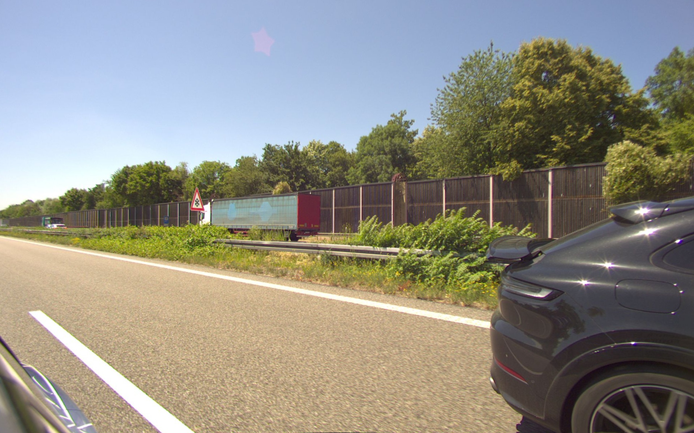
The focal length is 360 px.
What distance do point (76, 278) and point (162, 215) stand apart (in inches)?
2431

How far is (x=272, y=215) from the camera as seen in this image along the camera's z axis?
3141 cm

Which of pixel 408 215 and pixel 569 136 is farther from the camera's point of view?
pixel 408 215

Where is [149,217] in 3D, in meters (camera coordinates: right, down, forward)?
(-37.27, 0.43, 69.94)

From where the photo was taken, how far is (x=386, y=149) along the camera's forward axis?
173ft

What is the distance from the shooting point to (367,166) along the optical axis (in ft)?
175

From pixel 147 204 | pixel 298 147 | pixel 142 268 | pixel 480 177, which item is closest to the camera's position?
pixel 142 268

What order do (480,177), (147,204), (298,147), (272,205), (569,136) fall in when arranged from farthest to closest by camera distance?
1. (147,204)
2. (298,147)
3. (272,205)
4. (480,177)
5. (569,136)

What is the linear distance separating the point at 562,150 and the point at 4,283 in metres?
28.2

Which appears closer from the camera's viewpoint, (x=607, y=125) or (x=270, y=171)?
(x=607, y=125)

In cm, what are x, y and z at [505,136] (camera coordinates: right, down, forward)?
(1297, -608, 2862)

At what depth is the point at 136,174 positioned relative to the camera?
69.9m

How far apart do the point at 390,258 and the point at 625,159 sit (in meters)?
20.2

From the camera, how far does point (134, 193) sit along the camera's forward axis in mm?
73282

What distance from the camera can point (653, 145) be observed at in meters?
23.5

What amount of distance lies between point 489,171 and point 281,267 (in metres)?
21.8

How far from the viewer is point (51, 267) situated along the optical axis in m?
12.3

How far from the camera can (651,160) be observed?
2147 cm

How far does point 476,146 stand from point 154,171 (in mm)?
62147

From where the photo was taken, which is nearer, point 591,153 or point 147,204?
point 591,153

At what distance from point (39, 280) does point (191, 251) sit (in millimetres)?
5399

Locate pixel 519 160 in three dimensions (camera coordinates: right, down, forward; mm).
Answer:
(13166, -3929, 26712)

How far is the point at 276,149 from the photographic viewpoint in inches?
2046
